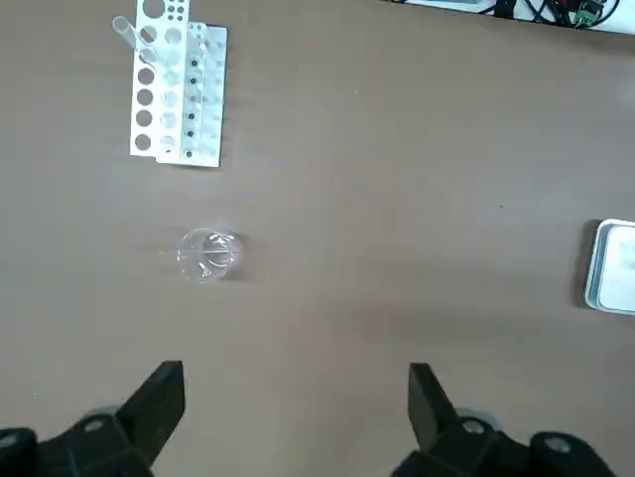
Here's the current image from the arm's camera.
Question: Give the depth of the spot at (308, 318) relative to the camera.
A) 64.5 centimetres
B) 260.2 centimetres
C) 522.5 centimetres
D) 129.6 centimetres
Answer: A

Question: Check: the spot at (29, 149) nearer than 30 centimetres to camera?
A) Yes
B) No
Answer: B

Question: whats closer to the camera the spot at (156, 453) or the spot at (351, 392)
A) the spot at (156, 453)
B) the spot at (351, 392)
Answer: A

